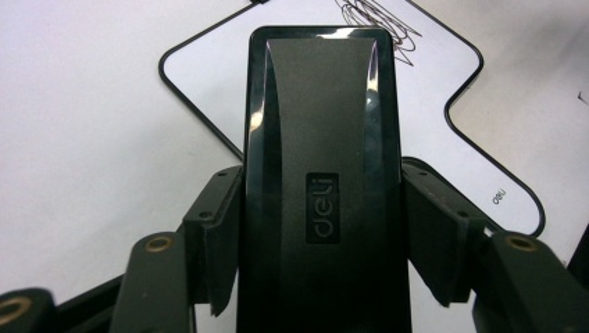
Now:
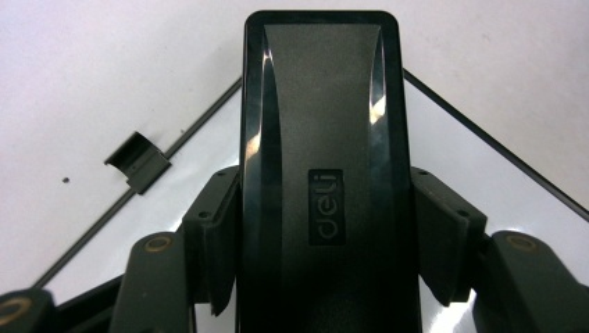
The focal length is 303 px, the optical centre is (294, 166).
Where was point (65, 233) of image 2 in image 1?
[219, 16]
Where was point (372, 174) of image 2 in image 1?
moved
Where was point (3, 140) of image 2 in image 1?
out of view
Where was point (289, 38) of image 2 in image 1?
moved
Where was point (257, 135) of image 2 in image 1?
moved
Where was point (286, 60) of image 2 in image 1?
moved
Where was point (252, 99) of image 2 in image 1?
moved
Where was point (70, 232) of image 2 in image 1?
[221, 16]
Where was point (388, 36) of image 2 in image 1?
moved
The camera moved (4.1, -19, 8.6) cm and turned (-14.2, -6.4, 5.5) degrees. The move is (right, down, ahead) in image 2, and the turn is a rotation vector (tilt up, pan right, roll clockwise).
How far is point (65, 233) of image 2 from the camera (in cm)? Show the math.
Same point in image 1: (219, 16)
Lens distortion: small
Corrected for the turn = (219, 16) rotated by (14.2, 6.4, -5.5) degrees = (225, -79)
Disparity in y = -79 - 233 = -312 px
Pixels from centre = -79 - 166 = -245 px
Depth = (focal length · move down - pixels from centre · move ahead) / disparity = (303 · (-19) - (-245) · 8.6) / (-312) = (-5757 - (-2107)) / (-312) = -3650 / (-312) = 11.7 cm
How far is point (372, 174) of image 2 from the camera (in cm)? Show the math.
Same point in image 1: it moved, so can't triangulate
Estimated depth ≈ 7.9 cm
